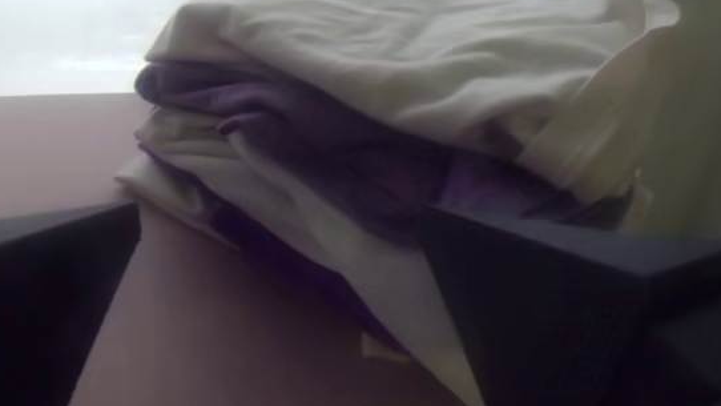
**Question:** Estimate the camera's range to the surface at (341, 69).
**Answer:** The depth of the surface at (341, 69) is 193 mm.

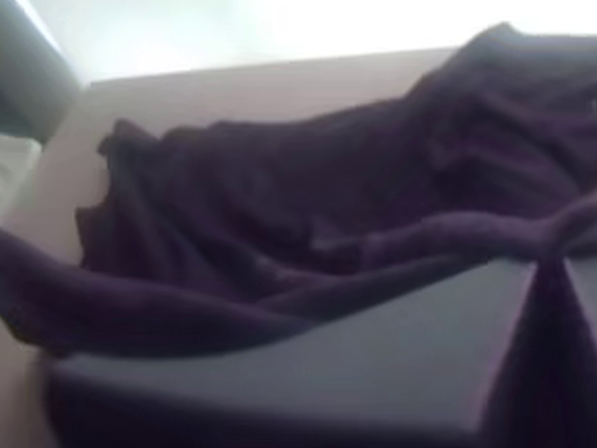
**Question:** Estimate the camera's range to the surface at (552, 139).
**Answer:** The depth of the surface at (552, 139) is 424 mm.

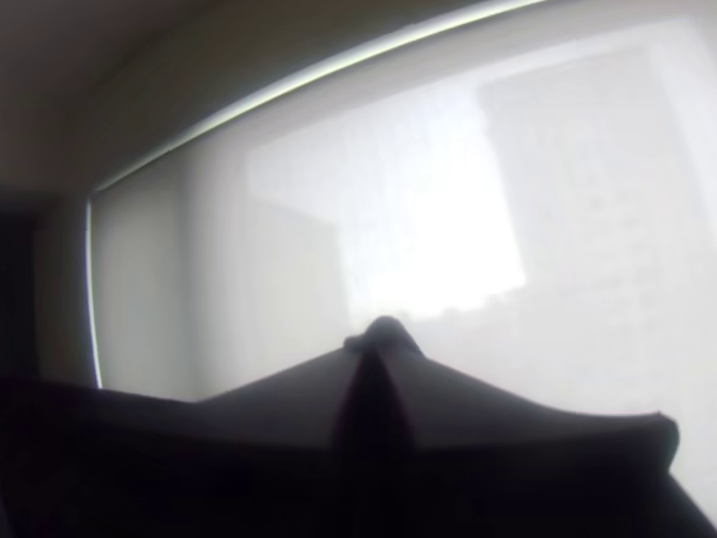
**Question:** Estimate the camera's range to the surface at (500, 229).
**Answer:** The depth of the surface at (500, 229) is 739 mm.

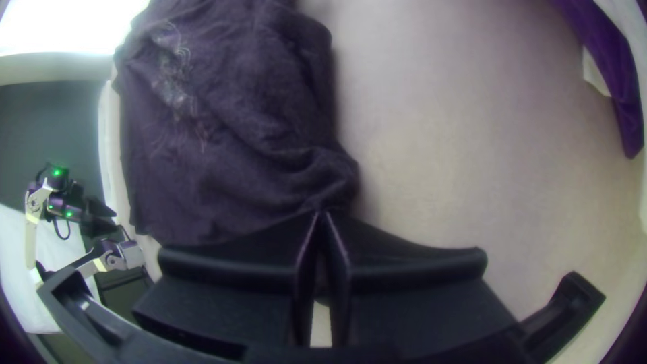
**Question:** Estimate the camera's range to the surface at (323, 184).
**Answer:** The depth of the surface at (323, 184) is 131 mm.

